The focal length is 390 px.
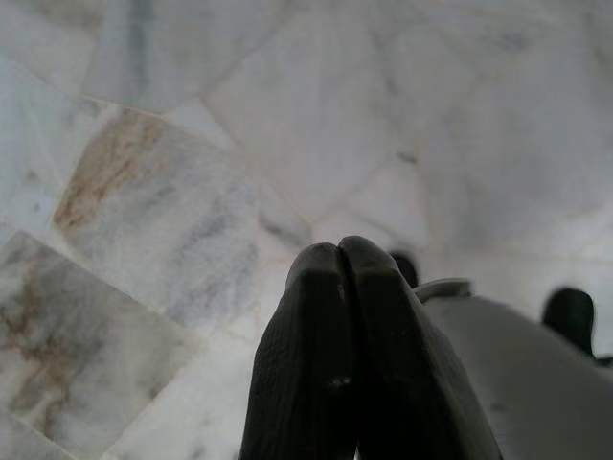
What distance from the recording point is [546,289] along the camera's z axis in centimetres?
62.0

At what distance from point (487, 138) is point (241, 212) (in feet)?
1.423

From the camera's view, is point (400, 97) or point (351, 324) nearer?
point (351, 324)

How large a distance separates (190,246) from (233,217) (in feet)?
0.320

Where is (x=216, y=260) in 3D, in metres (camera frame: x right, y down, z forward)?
(-0.168, 0.054, 0.700)

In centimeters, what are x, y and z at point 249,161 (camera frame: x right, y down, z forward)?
(-10.8, -12.3, 69.4)

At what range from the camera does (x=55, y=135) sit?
0.760 meters

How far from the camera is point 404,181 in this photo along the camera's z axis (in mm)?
653

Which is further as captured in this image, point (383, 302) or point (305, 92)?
point (305, 92)

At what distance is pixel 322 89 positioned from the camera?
678 millimetres

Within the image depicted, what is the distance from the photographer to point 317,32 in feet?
2.238

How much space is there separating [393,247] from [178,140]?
0.433m

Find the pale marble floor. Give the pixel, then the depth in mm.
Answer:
[192,115], 712 mm

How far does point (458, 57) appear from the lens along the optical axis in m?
0.648

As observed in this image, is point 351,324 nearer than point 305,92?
Yes

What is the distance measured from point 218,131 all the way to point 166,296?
0.316 meters

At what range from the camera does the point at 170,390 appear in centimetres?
70.8

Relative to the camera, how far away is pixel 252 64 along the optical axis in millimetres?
697
